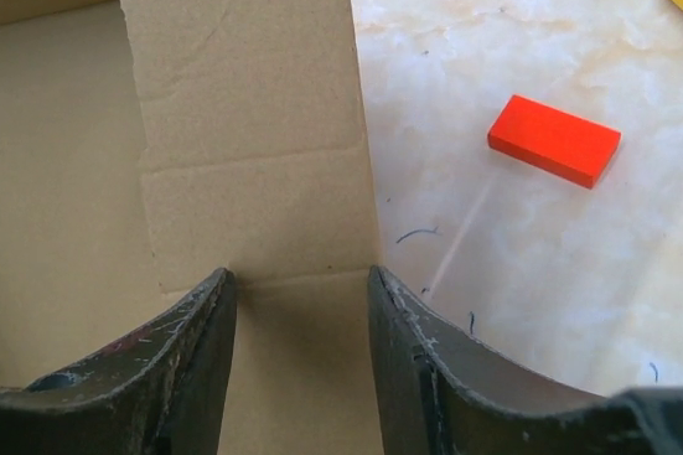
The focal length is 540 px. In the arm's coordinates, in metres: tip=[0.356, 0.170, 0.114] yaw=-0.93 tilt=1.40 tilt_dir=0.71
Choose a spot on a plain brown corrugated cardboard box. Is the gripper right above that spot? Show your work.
Plain brown corrugated cardboard box: at (91, 145)
Where the gripper would land: (302, 279)
Offset right in the image ≈ -0.103 m
Offset up in the image ≈ 0.079 m
Image right, in the arm's axes = (cos(yaw), sin(yaw)) = (cos(-0.93), sin(-0.93)) = (0.598, -0.802)
Image up, in the arm's axes = (-sin(yaw), cos(yaw)) = (0.802, 0.598)
Move = offset right * image right + offset up * image up = -0.103 * (0.598, -0.802) + 0.079 * (0.802, 0.598) = (0.002, 0.130) m
Target = tip + move = (0.356, 0.170) + (0.002, 0.130) = (0.358, 0.300) m
Length of the move = sqrt(0.002^2 + 0.130^2) = 0.130 m
Lined up (within 0.02 m)? 0.130 >= 0.02, so no
